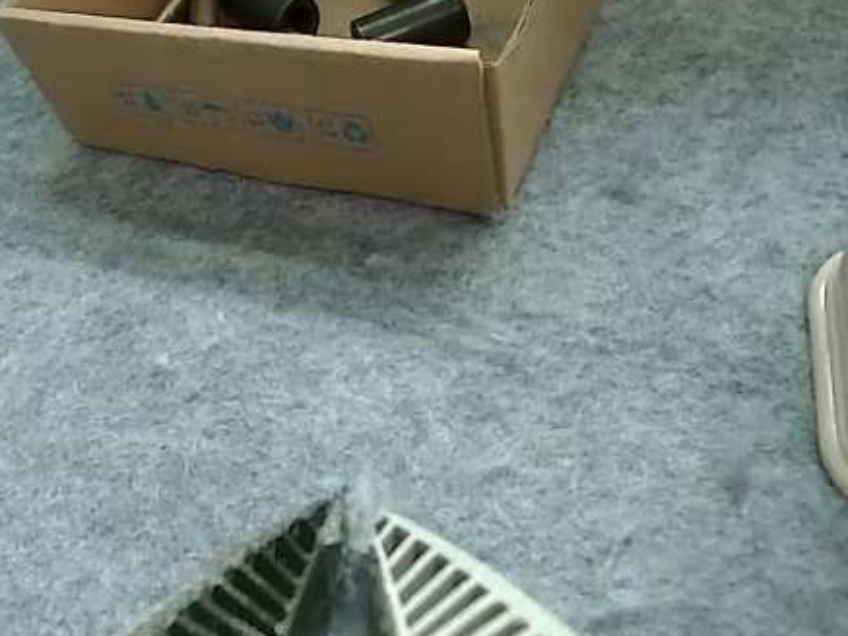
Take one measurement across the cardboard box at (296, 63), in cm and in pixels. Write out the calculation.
True span: about 16.1 cm
Edges: (24, 63), (573, 63)
Span in pixels = 573 - 24 = 549 px
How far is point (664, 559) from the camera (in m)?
0.18
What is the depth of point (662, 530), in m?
0.18
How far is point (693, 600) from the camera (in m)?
0.17
